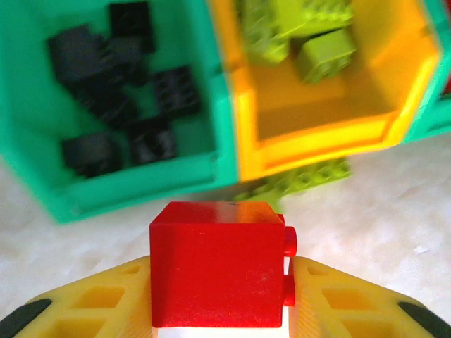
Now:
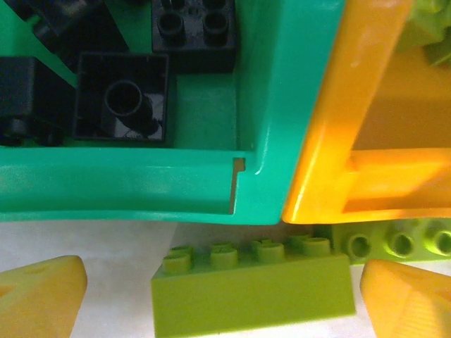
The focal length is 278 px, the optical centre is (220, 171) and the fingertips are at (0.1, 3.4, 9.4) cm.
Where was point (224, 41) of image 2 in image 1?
[190, 100]
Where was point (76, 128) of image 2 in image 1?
[130, 159]
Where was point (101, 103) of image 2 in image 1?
[138, 145]
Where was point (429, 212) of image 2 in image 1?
[305, 161]
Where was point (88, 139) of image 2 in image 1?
[138, 163]
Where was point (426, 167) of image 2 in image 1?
[294, 141]
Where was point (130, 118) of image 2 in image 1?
[155, 149]
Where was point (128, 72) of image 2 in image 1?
[149, 126]
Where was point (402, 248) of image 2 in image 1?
[302, 182]
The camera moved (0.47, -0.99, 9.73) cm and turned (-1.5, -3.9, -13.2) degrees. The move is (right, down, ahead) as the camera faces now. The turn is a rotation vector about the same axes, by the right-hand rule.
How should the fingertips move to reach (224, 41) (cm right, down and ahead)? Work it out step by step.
Match in image 1: (190, 100)
Lens distortion: small
With the camera's turn undone = (190, 100) rotated by (1.5, 3.9, 13.2) degrees = (227, 90)
Parallax in y = 90 - 41 = 49 px
Pixels from centre = 90 - 171 = -81 px
Depth = (focal length * move down - pixels from centre * move ahead) / parallax = (278 * (-0.99) - (-81) * 9.73) / 49 = (-275.22 - (-788.13)) / 49 = 512.91 / 49 = 10.5 cm
Right of the camera = (x - centre x) * depth / focal length = (224 - 220) * 10.5 / 278 = 0.2 cm
Down from the camera = (y - centre y) * depth / focal length = (41 - 171) * 10.5 / 278 = -4.9 cm
From the fingertips = (right, down, depth) - fingertips = (0.2, -4.9, 10.5) - (0.1, 3.4, 9.4) = (0.1, -8.3, 1.1) cm
Would the fingertips close on that exact spot? no
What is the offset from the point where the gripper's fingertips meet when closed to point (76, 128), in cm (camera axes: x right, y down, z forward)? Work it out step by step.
Match in image 1: (130, 159)
Lens distortion: small
With the camera's turn undone = (130, 159) rotated by (1.5, 3.9, 13.2) degrees = (156, 134)
Parallax in x = 156 - 76 = 80 px
Pixels from centre = 156 - 220 = -64 px
Depth = (focal length * move right - pixels from centre * move ahead) / parallax = (278 * 0.47 - (-64) * 9.73) / 80 = (130.66 - (-622.72)) / 80 = 753.38 / 80 = 9.4 cm
Right of the camera = (x - centre x) * depth / focal length = (76 - 220) * 9.4 / 278 = -4.9 cm
Down from the camera = (y - centre y) * depth / focal length = (128 - 171) * 9.4 / 278 = -1.5 cm
From the fingertips = (right, down, depth) - fingertips = (-4.9, -1.5, 9.4) - (0.1, 3.4, 9.4) = (-5.0, -4.9, 0.0) cm
Would the fingertips close on that exact spot? no
